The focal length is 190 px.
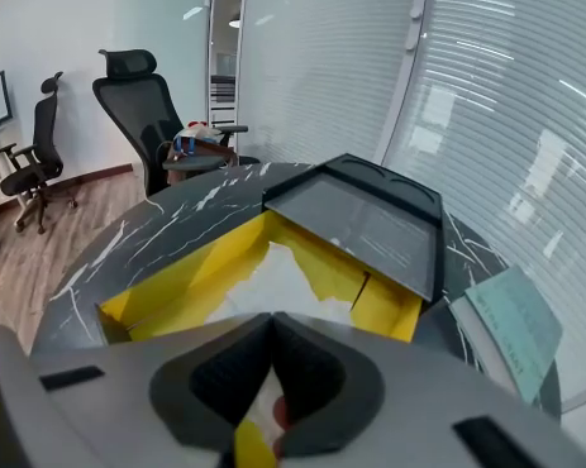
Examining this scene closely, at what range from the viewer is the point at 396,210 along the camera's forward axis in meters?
0.256

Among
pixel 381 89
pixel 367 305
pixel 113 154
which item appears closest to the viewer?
pixel 367 305

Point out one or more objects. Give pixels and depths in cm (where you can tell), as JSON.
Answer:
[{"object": "lid", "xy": [358, 218], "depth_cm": 23.1}, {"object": "teal booklet", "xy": [510, 326]}, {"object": "box", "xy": [170, 282], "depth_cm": 15.4}]

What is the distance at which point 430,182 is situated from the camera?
1.517 feet

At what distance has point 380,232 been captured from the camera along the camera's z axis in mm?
217

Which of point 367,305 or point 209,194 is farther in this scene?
point 209,194

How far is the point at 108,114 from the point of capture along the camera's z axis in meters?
0.454

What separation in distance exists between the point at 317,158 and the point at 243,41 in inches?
36.69

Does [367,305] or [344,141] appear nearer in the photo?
[367,305]

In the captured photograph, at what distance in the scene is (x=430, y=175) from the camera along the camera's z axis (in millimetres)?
454

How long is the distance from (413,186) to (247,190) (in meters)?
0.302

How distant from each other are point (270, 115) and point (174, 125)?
538 mm

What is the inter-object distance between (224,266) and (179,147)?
0.668m

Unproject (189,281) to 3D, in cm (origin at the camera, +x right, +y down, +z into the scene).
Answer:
(-10.4, 5.0, 17.5)

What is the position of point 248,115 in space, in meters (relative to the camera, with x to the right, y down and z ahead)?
(-0.263, -0.733, 1.026)

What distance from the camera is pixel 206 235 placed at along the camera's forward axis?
0.797 feet

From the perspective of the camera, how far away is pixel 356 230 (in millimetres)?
213

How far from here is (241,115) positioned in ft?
3.610
